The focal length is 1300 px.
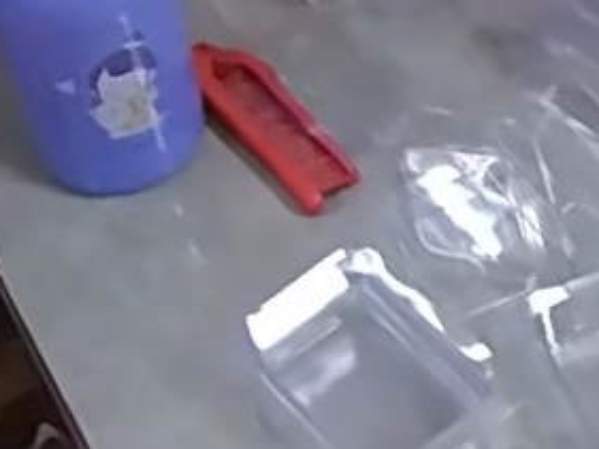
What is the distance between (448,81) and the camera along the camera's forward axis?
59.5 cm

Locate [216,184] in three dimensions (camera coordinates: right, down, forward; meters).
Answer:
(-0.036, -0.018, 0.562)

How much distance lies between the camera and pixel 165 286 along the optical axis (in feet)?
1.739

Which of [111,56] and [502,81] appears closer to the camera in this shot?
[111,56]

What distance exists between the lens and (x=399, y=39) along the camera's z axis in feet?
1.998

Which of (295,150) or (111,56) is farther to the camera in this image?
(295,150)

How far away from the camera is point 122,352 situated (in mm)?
509

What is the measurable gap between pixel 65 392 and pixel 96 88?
11.9 centimetres

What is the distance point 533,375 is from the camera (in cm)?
47.1

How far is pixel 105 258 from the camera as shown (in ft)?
1.792

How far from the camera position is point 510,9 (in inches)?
23.10

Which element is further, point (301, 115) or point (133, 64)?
point (301, 115)

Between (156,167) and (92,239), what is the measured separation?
0.041m

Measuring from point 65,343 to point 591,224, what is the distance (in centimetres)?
21.2

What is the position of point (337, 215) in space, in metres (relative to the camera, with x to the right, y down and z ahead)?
(0.016, -0.004, 0.534)

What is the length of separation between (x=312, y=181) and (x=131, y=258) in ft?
0.270

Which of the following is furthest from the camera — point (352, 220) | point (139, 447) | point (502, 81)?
point (502, 81)

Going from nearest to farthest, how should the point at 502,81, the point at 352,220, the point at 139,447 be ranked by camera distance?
the point at 139,447 < the point at 352,220 < the point at 502,81

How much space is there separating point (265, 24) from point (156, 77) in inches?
4.94

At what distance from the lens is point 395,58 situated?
1.997 feet

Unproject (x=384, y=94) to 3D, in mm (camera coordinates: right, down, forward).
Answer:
(40, -61, 607)

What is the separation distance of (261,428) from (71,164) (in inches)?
5.73

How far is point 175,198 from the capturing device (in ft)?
1.838
